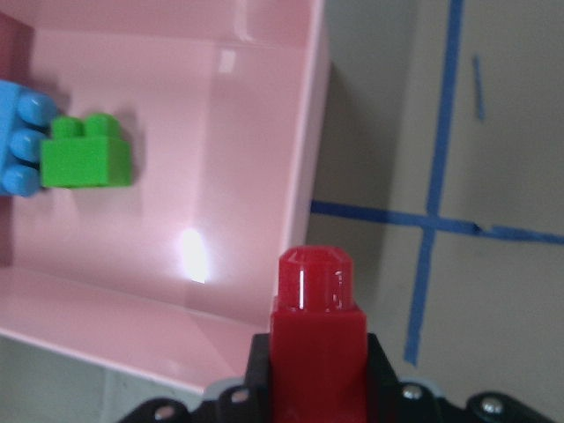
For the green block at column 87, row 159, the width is 7.1 cm.
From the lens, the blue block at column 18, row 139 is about 34.8 cm away.
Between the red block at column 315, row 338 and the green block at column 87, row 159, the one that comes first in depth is the red block.
